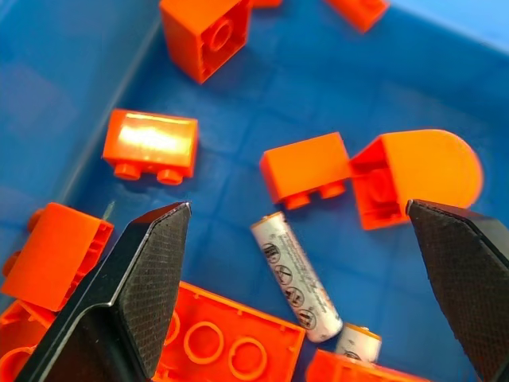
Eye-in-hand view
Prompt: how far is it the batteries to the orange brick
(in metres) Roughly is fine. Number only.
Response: 0.04

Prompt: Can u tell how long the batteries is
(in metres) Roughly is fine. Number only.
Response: 0.05

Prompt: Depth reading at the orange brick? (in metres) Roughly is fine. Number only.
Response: 0.11

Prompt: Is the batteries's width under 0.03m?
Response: Yes

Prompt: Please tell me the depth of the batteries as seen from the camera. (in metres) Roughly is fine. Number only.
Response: 0.12

